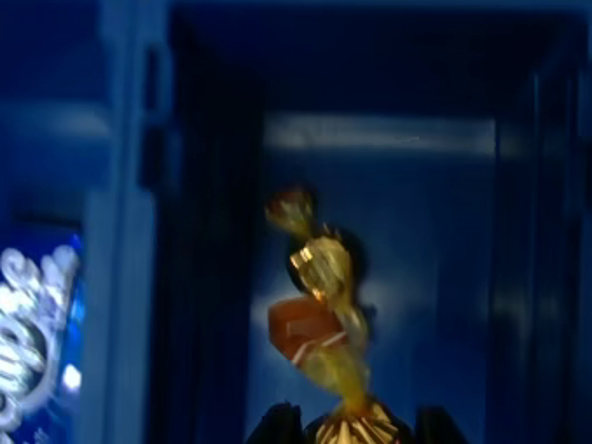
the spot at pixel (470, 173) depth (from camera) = 7.5 inches
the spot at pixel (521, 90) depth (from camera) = 6.3 inches
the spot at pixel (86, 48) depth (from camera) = 6.3 inches
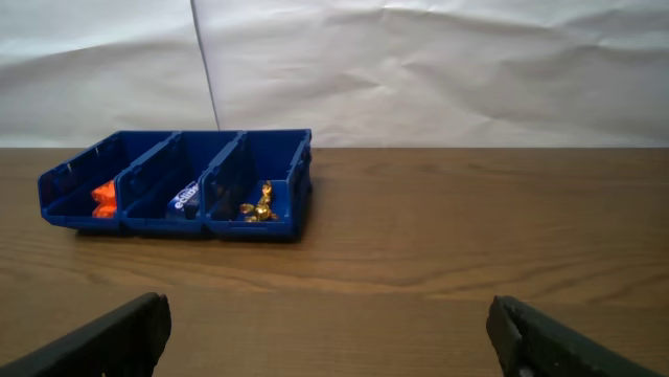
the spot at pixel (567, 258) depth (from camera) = 13.6 inches
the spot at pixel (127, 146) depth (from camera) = 19.4 inches
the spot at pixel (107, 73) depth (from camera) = 22.9 inches
